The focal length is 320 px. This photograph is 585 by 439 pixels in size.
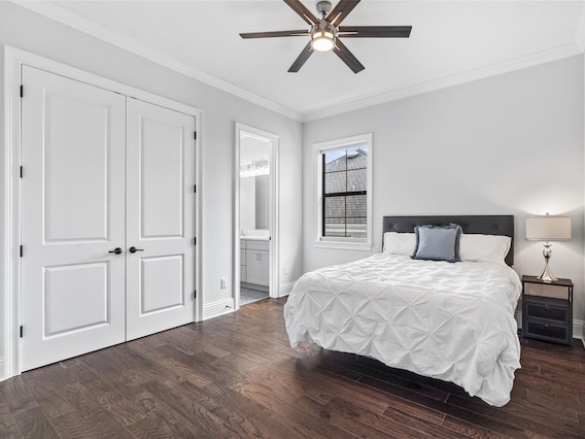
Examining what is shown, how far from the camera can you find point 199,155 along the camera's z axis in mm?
3656

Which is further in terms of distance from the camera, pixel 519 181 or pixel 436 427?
pixel 519 181

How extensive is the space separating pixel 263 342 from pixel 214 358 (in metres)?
0.49

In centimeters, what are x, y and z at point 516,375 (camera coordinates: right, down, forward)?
(166, 115, 227)

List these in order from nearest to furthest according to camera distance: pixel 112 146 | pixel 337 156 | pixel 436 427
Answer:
pixel 436 427 < pixel 112 146 < pixel 337 156

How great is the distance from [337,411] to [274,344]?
3.78 feet

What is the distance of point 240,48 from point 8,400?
10.9 ft

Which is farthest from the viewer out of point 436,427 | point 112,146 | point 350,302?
point 112,146

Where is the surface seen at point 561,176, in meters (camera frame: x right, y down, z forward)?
(2.70, -0.43, 3.06)

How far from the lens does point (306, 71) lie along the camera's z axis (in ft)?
11.9

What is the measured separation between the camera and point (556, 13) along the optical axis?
252 centimetres

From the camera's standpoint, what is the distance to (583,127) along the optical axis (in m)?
2.93

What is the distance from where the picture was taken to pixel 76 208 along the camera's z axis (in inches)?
109

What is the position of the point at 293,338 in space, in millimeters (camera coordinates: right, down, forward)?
(9, 984, 2615)

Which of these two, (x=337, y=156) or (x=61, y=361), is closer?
(x=61, y=361)

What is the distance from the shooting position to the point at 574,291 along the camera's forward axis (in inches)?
118

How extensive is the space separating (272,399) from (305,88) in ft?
11.6

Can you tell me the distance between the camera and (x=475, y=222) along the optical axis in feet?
11.5

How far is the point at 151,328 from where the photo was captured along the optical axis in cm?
327

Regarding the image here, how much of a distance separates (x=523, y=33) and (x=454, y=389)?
3.10m

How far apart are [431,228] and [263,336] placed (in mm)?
2146

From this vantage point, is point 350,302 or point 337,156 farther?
point 337,156

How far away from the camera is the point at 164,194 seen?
3.37 m
